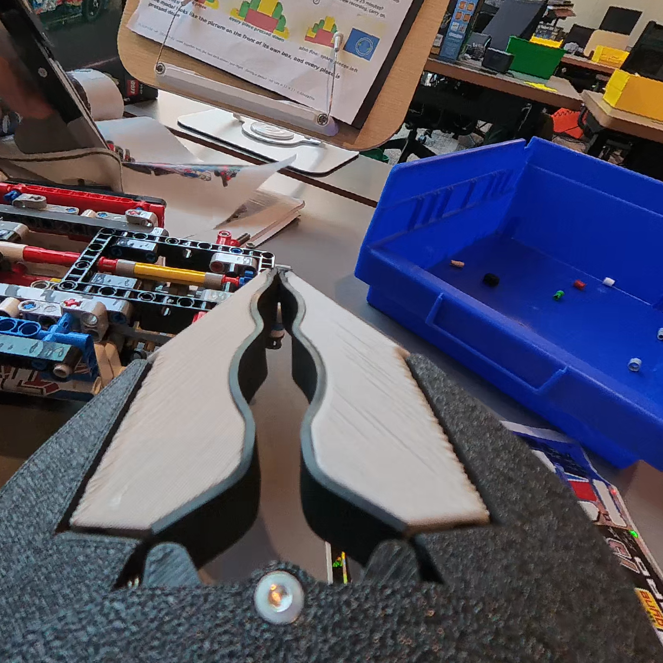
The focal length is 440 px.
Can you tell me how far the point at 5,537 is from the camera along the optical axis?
58 millimetres

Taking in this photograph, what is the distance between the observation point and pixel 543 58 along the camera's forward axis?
1.706 metres

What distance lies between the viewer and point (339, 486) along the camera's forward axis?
70 millimetres

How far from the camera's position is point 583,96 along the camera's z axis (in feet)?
6.016

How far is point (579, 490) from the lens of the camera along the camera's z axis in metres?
0.248

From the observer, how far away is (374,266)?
0.982ft

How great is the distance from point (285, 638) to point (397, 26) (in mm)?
530

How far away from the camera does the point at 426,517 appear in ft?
0.222

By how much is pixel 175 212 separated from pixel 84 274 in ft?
0.669

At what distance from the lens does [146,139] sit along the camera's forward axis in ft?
1.426

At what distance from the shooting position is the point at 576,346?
1.201 ft

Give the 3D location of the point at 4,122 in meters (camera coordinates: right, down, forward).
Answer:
(-0.290, -0.185, 0.348)

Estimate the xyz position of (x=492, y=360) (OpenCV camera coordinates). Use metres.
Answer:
(0.094, 0.016, 0.275)

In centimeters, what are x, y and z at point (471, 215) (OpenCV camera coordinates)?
(12.9, -11.2, 42.7)
